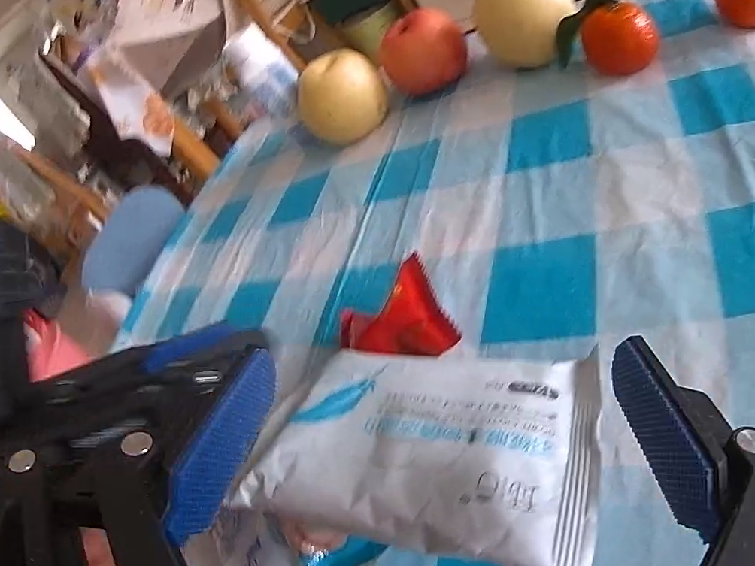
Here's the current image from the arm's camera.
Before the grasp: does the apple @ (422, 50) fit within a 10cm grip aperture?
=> Yes
